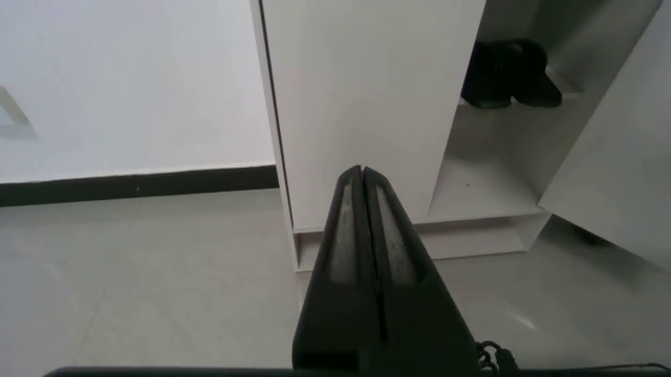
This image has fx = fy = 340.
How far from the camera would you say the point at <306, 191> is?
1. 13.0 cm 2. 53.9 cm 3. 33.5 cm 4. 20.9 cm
2.
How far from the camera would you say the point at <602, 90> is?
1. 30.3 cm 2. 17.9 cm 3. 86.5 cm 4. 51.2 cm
4.
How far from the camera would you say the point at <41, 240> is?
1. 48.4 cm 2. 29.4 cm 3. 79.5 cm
3.
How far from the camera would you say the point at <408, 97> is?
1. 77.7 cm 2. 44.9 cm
2.
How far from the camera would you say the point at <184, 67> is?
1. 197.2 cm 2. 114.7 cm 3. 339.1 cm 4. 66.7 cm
4.
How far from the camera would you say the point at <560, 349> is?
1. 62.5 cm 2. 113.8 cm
1.
